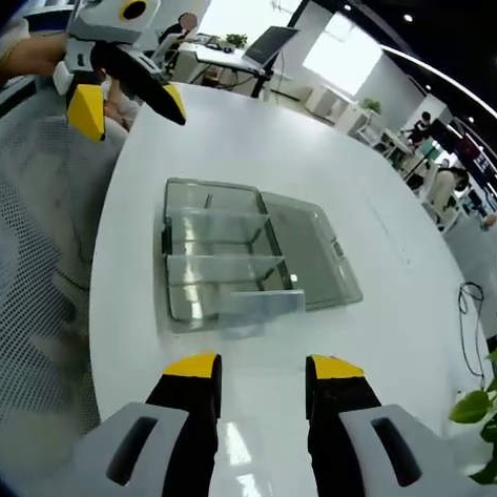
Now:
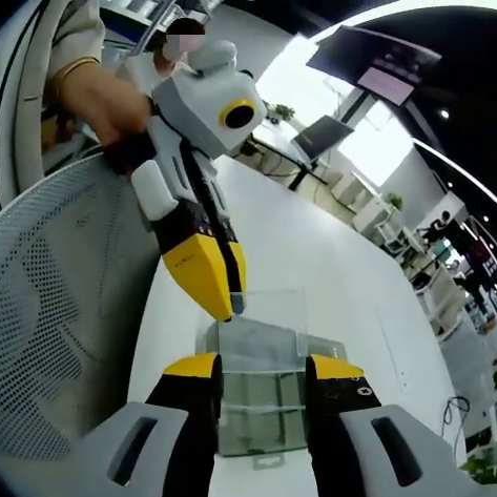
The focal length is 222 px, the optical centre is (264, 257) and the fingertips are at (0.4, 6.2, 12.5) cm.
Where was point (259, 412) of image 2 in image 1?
[227, 262]
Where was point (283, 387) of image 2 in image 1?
[255, 247]
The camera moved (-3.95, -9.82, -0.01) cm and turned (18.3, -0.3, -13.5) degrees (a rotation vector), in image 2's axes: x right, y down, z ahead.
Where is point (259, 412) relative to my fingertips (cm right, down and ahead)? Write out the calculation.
Match in image 1: (227, 262)
Lens distortion: too large to triangulate
Depth by eye ~ 22.4 cm
Right of the camera ~ -0.7 cm
Down from the camera ~ 19.0 cm
From the fingertips = (right, down, depth) - fingertips = (-0.7, 19.0, 22.4) - (0.4, 6.2, 12.5) = (-1.1, 12.8, 9.9) cm
Would the fingertips close on that exact spot? no
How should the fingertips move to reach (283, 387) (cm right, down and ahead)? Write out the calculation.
Match in image 1: (255, 247)
Lens distortion: too large to triangulate
Depth by eye ~ 26.6 cm
Right of the camera ~ 2.6 cm
Down from the camera ~ 17.8 cm
From the fingertips = (right, down, depth) - fingertips = (2.6, 17.8, 26.6) - (0.4, 6.2, 12.5) = (2.2, 11.6, 14.1) cm
Would the fingertips close on that exact spot? no
